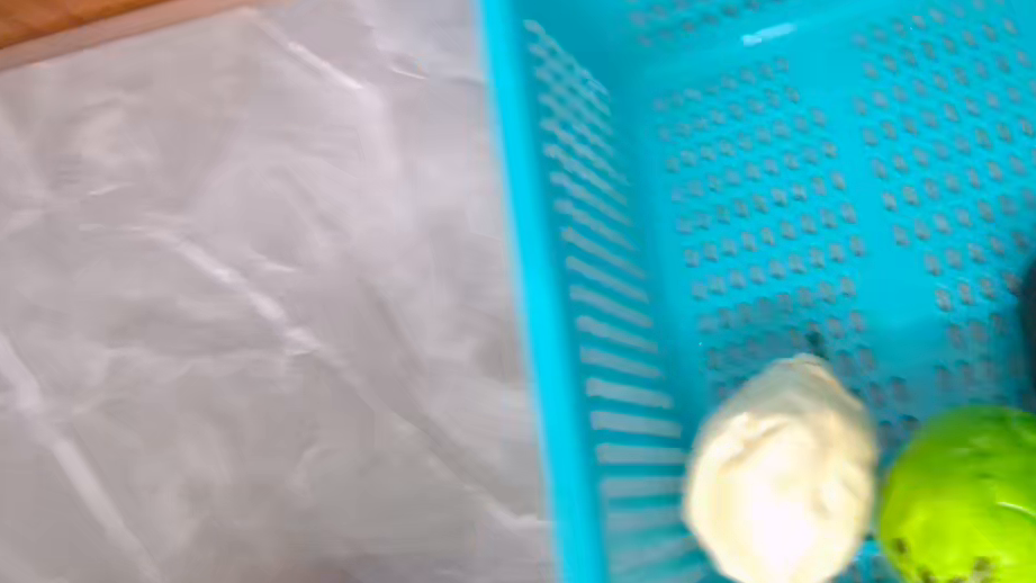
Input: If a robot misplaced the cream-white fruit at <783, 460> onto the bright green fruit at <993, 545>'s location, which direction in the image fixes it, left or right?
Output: Left
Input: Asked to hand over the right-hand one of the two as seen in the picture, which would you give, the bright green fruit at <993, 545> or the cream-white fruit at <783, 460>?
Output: The bright green fruit
